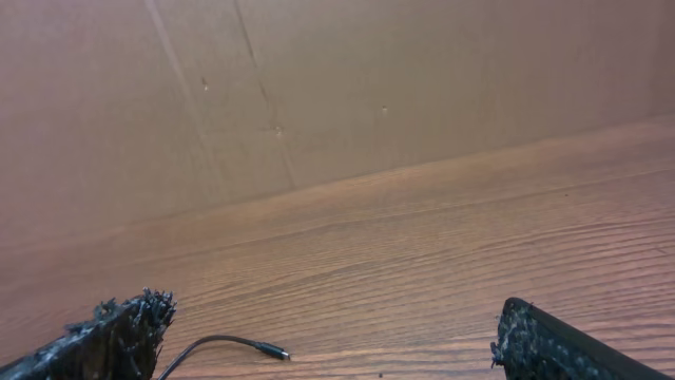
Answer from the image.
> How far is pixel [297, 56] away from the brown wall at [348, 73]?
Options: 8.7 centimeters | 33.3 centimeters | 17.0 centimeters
8.7 centimeters
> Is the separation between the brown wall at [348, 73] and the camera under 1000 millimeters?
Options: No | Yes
Yes
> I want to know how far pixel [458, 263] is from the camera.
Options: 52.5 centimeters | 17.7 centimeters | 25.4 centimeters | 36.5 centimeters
36.5 centimeters
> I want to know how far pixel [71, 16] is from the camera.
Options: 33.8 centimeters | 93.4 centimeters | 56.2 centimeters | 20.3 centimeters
56.2 centimeters
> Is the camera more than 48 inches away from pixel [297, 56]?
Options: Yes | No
No
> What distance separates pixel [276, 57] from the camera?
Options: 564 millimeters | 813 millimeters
564 millimeters
